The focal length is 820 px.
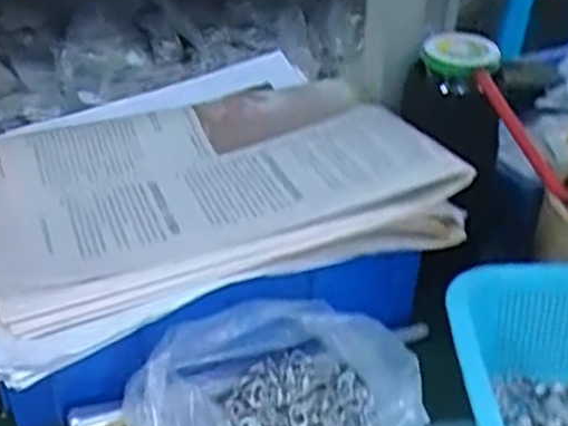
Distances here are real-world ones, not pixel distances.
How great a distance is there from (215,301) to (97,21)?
95.07 inches

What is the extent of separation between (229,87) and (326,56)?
59.05 inches

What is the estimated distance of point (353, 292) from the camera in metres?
0.516

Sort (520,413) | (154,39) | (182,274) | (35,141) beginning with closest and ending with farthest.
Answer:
(182,274) < (520,413) < (35,141) < (154,39)

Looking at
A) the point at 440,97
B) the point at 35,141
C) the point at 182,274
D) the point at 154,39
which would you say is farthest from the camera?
the point at 154,39

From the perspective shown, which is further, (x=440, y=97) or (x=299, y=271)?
(x=440, y=97)

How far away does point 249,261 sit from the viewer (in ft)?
1.491

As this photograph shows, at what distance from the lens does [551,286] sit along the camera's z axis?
51.4 centimetres

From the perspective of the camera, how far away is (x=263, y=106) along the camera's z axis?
24.05 inches

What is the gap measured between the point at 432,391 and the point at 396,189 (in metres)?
0.171

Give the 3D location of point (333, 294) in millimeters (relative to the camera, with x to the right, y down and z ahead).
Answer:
(30, 51, 509)

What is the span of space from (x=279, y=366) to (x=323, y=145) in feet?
0.490

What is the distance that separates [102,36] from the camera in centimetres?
280.6

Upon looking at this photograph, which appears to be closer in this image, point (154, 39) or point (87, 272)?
point (87, 272)

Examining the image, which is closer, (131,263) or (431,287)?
(131,263)

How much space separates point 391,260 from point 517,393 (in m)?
0.113

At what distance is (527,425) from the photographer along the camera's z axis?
1.600 feet

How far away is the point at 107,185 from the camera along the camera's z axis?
1.789 feet

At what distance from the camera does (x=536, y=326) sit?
51.2 cm

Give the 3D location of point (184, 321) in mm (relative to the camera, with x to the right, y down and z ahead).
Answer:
(-55, 60, 447)

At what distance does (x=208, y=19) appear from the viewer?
242.4 cm

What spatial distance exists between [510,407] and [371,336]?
9.7 cm

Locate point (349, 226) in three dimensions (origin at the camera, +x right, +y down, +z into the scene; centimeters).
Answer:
(3.8, 0.8, 47.5)
